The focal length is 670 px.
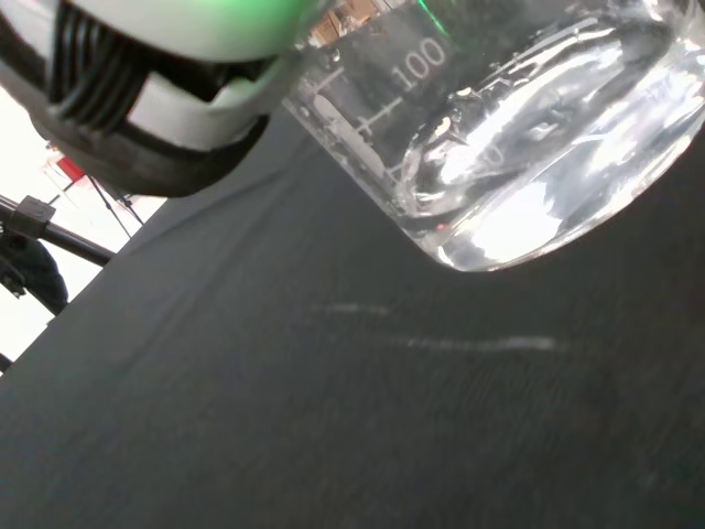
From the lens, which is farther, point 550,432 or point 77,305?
point 77,305

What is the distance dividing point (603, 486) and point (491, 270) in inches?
3.82

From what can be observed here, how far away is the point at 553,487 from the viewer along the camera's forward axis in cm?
15.0

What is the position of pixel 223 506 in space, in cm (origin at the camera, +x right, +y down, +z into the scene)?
(-4.3, 7.9, 22.2)

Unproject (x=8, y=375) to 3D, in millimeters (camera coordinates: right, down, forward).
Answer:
(-278, 88, 544)

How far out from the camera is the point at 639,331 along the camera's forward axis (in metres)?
0.169

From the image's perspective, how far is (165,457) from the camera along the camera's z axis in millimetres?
272

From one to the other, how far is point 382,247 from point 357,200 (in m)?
0.073

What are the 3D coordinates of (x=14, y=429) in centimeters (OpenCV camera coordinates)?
(-21.2, 10.2, 42.2)

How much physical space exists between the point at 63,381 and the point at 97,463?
0.494 feet

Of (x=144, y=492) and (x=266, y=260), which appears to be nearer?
(x=144, y=492)

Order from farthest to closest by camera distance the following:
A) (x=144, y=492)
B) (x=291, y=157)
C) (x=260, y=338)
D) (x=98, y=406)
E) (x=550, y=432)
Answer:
(x=291, y=157)
(x=98, y=406)
(x=260, y=338)
(x=144, y=492)
(x=550, y=432)

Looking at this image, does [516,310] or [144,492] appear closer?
[516,310]

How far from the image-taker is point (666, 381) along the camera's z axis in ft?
0.501

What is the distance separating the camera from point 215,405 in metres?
0.281

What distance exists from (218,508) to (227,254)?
235 millimetres

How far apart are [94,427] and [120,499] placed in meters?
0.088

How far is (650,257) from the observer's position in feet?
0.615

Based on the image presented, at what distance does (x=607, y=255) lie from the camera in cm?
19.9

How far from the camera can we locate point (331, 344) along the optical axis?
259 millimetres

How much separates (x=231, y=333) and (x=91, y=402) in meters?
0.106

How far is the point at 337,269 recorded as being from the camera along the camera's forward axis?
310 millimetres

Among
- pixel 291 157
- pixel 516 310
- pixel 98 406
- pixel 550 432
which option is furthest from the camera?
pixel 291 157
